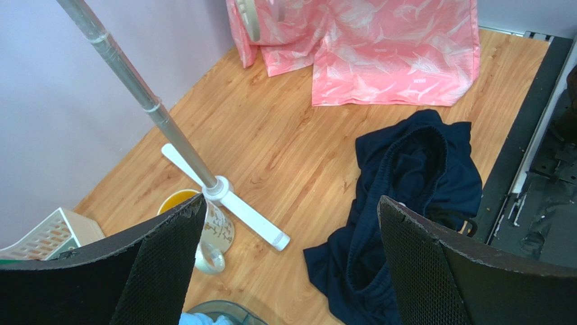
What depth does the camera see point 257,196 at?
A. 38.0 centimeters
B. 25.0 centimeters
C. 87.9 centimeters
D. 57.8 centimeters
D
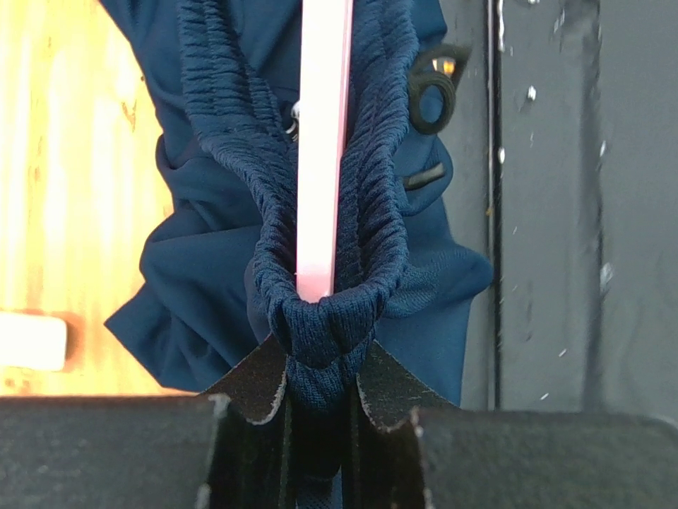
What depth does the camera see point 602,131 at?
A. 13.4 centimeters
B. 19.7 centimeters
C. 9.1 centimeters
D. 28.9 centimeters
D
